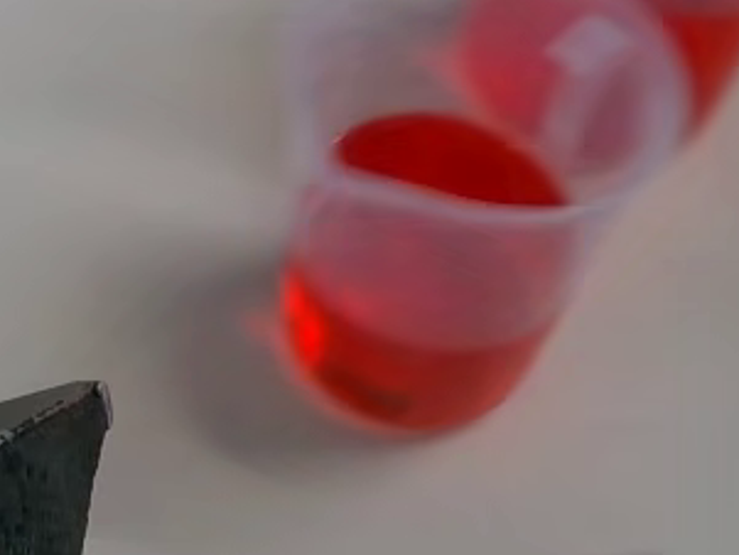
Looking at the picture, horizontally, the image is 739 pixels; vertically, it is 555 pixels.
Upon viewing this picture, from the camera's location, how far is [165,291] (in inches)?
9.65

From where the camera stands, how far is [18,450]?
0.248 ft

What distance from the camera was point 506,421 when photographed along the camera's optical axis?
238mm

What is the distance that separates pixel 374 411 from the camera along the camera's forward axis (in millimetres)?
225

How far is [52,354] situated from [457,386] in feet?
0.318

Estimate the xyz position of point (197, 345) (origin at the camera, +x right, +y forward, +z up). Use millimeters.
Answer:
(-43, 239, -17)

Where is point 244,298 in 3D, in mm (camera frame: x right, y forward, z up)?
(-32, 248, -6)

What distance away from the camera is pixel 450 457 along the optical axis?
0.231 metres

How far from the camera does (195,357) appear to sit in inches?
9.31

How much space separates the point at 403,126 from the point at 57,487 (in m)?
0.156

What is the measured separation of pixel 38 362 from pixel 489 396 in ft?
0.353

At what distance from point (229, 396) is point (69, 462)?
0.145m

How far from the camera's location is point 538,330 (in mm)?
217

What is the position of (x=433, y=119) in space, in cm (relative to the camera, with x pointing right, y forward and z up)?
(1.4, 22.5, 3.6)

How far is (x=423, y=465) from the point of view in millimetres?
229

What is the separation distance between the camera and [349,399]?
0.226 m
